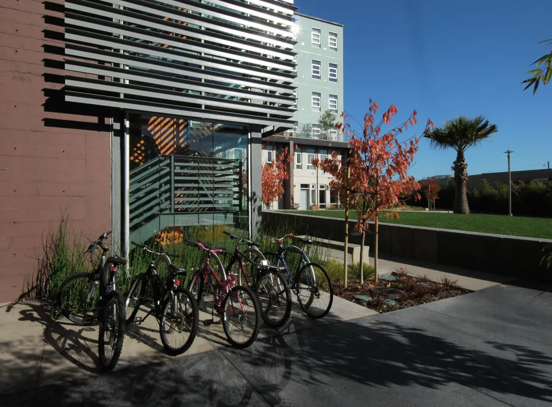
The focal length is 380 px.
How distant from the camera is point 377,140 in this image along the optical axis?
6680 mm

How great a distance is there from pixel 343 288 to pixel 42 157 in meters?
5.49

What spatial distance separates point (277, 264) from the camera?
18.8 feet

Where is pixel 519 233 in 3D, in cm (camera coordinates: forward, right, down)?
(1109, 707, 87)

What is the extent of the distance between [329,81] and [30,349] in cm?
4266

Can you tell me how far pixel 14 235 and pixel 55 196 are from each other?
808 millimetres

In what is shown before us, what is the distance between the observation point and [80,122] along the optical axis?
6461mm

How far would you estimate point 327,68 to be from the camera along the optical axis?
42.6m

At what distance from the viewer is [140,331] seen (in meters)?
4.73

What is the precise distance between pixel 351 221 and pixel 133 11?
877 centimetres

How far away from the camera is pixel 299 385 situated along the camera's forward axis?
138 inches

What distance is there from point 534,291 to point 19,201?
28.3 ft

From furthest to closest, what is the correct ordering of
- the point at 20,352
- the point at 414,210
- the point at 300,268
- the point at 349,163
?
the point at 414,210
the point at 349,163
the point at 300,268
the point at 20,352

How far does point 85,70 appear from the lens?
6344mm

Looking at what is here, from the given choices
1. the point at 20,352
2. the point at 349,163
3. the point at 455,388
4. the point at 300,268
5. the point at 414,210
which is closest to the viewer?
the point at 455,388

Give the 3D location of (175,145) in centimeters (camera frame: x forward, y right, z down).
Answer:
(765, -201, -116)

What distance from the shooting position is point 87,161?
21.2ft

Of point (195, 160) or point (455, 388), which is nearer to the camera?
point (455, 388)

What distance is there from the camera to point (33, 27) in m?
6.16

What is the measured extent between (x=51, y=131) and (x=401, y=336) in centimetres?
609

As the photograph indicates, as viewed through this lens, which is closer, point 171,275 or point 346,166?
point 171,275

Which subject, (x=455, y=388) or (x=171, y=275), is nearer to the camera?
(x=455, y=388)

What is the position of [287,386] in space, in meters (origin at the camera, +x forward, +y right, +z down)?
(3.47, 0.11, 1.67)
